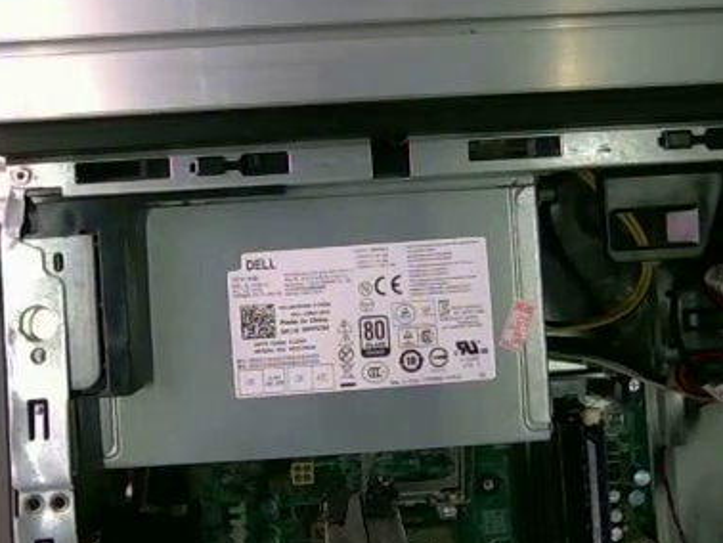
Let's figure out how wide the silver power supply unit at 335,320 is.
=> 7.7 cm.
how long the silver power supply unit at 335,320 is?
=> 11.4 cm.
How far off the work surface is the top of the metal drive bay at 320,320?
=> 15.6 cm.
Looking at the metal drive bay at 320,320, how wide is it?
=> 4.2 cm.
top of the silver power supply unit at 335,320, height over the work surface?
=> 15.7 cm.
